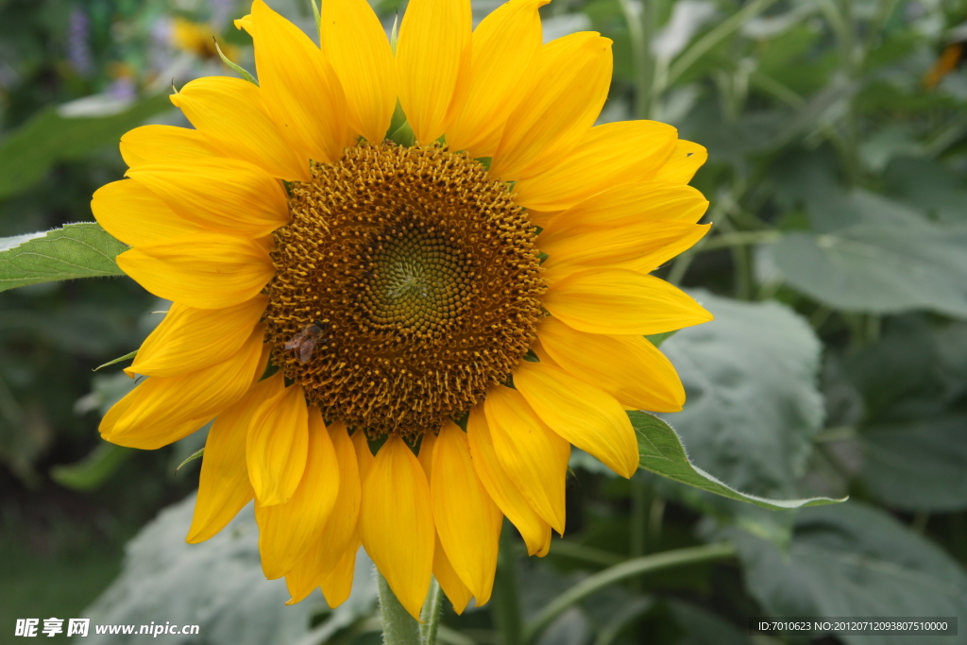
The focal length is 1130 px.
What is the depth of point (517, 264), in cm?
40.8
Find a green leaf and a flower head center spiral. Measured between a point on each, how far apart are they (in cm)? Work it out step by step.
Green leaf: pixel (687, 473), depth ≈ 37.6 cm
Flower head center spiral: pixel (402, 287), depth ≈ 41.9 cm
Difference in the image plane ≈ 11.7 cm
Depth difference = 41.9 - 37.6 = 4.3 cm
Total distance = sqrt(difference in the image plane^2 + depth difference^2) = sqrt(11.7^2 + 4.3^2) = 12.5 cm
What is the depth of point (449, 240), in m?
0.423
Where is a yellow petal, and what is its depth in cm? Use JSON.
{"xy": [398, 523], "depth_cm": 38.3}
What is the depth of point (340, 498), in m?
0.382
